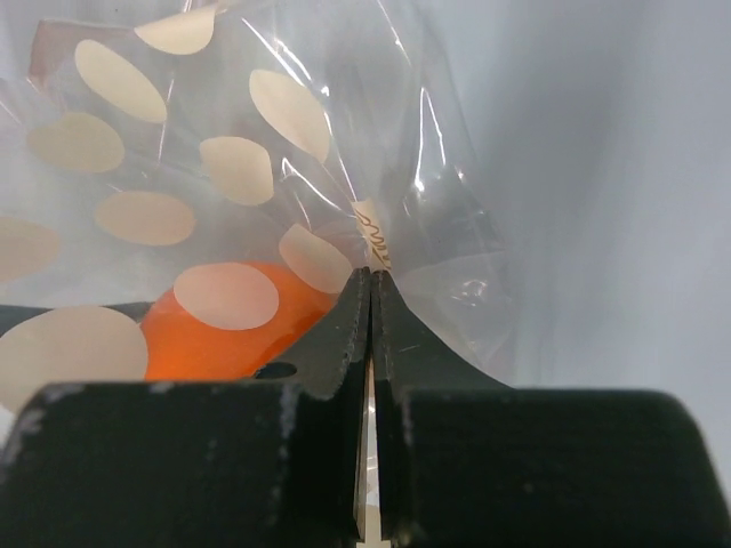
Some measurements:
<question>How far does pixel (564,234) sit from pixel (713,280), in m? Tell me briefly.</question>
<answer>About 0.046 m, straight-line.</answer>
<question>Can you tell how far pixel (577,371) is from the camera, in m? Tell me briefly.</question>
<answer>The camera is 0.160 m from pixel (577,371).</answer>
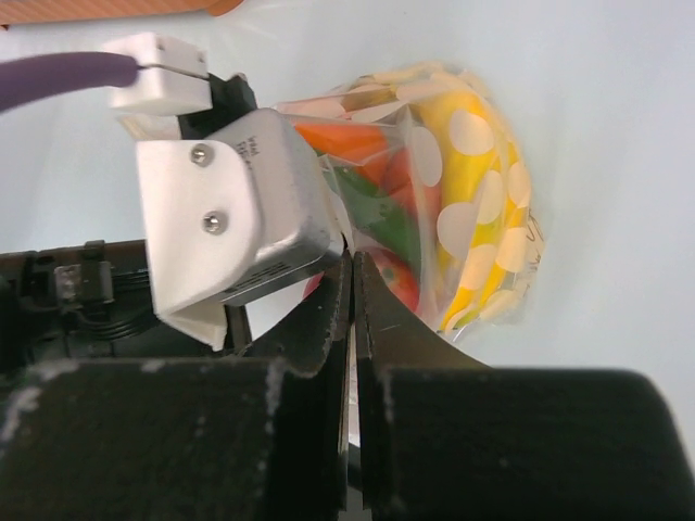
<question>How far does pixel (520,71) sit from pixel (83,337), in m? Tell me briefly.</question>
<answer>About 0.358 m, straight-line.</answer>
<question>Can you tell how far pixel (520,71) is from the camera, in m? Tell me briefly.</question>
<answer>The camera is 0.347 m from pixel (520,71).</answer>
